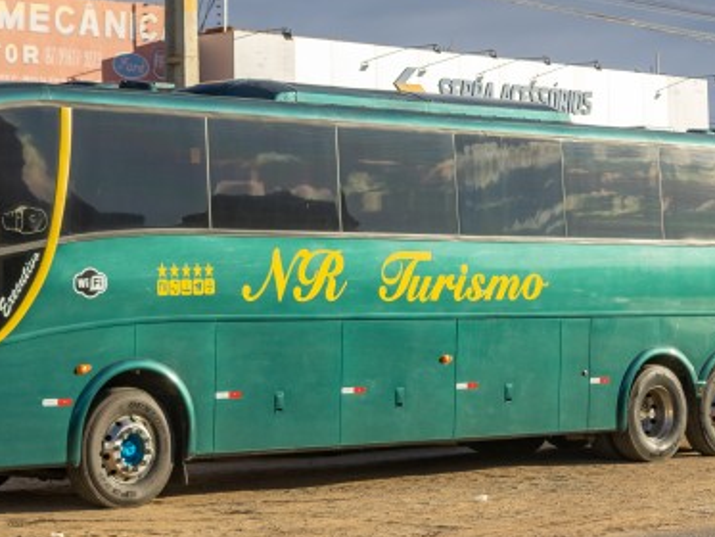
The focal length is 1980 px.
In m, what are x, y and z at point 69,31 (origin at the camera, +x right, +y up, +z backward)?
(-5.61, 4.62, -38.40)

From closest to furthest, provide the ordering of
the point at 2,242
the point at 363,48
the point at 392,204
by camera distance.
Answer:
the point at 2,242 < the point at 392,204 < the point at 363,48

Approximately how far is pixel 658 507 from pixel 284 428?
3.30m

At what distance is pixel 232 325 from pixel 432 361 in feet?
8.41

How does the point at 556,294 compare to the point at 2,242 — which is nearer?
the point at 2,242

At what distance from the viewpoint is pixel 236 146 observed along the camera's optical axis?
17.2 metres

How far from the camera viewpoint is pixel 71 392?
15.8 m

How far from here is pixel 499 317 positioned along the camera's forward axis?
19.5 metres

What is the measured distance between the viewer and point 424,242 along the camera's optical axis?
18719 mm

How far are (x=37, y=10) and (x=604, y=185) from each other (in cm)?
1972

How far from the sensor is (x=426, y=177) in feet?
61.8

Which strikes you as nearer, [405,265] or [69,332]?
[69,332]

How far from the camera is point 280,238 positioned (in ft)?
57.3

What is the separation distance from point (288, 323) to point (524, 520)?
116 inches

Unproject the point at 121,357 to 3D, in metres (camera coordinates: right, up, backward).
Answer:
(-1.93, -0.73, -16.18)

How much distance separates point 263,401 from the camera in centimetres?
1735

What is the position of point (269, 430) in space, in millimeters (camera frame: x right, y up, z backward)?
(-775, -1423, -17398)

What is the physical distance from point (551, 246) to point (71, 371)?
6.09m

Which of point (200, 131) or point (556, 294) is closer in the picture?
point (200, 131)

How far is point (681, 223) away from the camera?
21459mm

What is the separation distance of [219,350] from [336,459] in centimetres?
586

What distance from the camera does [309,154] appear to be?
699 inches

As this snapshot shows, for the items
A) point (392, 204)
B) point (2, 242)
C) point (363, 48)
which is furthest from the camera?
point (363, 48)
